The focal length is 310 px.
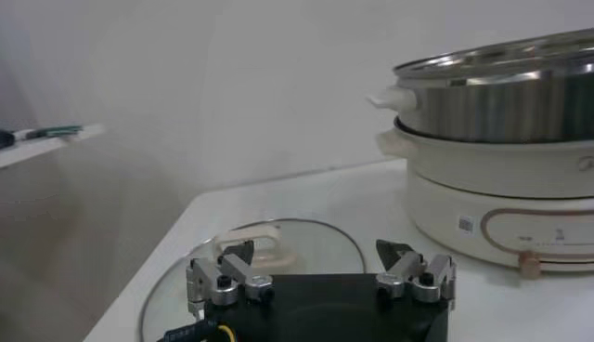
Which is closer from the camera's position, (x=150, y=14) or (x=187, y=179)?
(x=150, y=14)

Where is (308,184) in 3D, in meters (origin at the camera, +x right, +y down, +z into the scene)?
(0.019, 0.023, 0.667)

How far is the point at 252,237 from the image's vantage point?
369 millimetres

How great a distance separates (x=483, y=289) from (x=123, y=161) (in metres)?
0.737

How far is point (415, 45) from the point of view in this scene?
62.7 cm

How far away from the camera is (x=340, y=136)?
0.696 metres

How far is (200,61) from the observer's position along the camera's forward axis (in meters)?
0.634

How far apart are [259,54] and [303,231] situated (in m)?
0.381

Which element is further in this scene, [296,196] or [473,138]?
[296,196]

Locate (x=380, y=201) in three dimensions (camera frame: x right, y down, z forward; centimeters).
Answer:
(14.0, 4.7, 53.4)

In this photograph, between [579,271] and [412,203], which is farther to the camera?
[412,203]

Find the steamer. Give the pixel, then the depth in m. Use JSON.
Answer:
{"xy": [501, 102], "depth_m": 0.269}

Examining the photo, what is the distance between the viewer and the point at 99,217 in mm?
759

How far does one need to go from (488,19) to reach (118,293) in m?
1.125

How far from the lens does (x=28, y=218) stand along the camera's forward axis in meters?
0.755

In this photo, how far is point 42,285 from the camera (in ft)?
2.707

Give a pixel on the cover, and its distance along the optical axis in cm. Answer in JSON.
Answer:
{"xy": [316, 237], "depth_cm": 46.0}

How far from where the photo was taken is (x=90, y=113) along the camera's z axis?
0.670m

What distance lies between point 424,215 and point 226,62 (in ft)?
1.603
